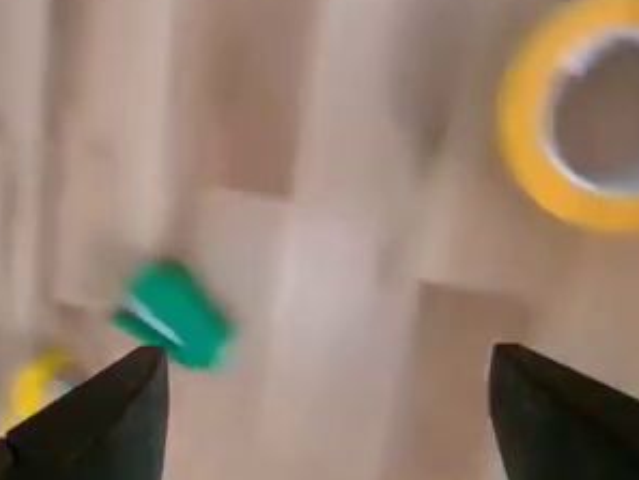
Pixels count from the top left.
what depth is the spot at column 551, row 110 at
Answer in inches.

8.1 in

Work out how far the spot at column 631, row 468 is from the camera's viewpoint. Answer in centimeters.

7.4 cm

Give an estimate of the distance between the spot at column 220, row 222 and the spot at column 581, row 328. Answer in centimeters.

11.7 cm

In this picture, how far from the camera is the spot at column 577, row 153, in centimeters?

20.9 cm

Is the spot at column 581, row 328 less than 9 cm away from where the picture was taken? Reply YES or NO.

NO

